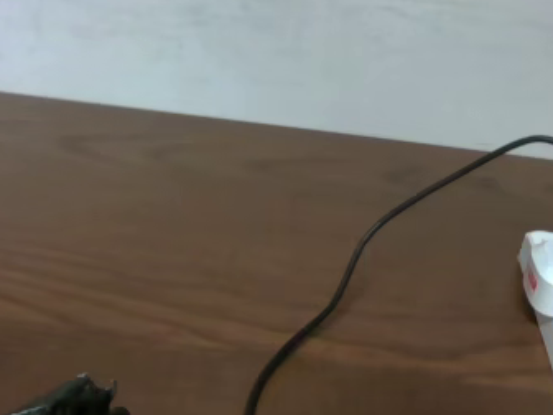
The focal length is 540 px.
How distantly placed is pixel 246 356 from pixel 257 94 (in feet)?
1.173

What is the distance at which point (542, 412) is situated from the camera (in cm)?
28.1

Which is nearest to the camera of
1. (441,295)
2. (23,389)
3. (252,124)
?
(23,389)

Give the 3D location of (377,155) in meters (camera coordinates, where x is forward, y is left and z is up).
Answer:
(0.570, -0.110, 0.056)

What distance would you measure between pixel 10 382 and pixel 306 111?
40.1 cm

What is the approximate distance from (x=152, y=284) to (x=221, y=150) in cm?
21.9

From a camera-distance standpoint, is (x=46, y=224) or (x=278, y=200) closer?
(x=46, y=224)

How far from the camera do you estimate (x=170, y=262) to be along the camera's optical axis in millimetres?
409

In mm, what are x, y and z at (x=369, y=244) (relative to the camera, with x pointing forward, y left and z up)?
(427, -76, -30)

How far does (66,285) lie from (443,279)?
26.6cm

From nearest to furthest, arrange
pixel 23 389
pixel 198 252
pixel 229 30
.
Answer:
pixel 23 389 < pixel 198 252 < pixel 229 30

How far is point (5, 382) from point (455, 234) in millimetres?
332

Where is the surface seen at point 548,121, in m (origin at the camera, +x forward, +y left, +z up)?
(0.550, -0.298, 0.096)

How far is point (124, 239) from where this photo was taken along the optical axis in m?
0.435

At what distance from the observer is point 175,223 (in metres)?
0.453

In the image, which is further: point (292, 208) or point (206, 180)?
point (206, 180)

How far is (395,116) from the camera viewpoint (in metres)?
0.587

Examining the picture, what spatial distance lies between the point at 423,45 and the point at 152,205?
31.4cm

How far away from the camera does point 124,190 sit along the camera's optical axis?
50.2 centimetres

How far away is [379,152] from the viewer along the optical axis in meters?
0.575

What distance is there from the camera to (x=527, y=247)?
37.6 centimetres

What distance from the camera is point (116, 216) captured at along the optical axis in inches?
18.25

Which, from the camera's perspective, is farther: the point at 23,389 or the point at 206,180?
the point at 206,180
